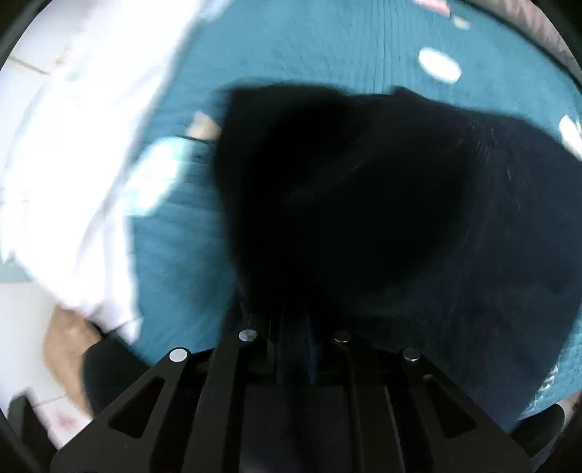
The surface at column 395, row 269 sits 14.6 cm from the camera.
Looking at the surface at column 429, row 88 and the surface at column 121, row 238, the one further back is the surface at column 121, row 238.
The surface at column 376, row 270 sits 14.5 cm from the camera.
